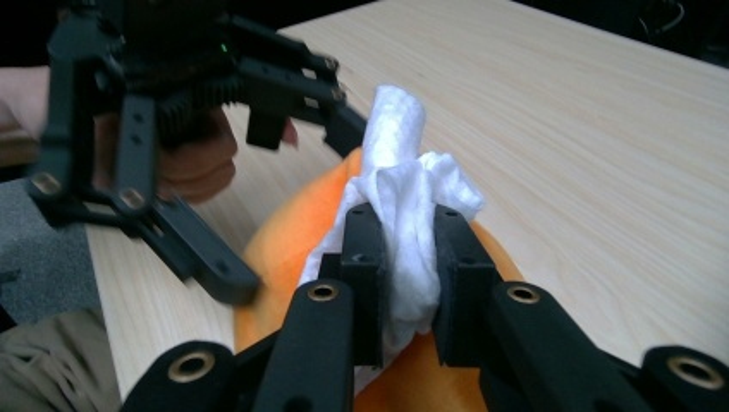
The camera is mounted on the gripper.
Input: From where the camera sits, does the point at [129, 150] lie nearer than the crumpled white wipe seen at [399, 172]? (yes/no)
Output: no
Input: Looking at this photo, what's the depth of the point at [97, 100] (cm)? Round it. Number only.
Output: 14
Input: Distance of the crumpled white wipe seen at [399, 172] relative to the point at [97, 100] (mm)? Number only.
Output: 125
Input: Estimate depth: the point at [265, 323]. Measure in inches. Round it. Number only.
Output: 4
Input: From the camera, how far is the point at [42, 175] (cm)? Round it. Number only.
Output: 11
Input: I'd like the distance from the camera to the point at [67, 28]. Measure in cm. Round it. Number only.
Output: 14
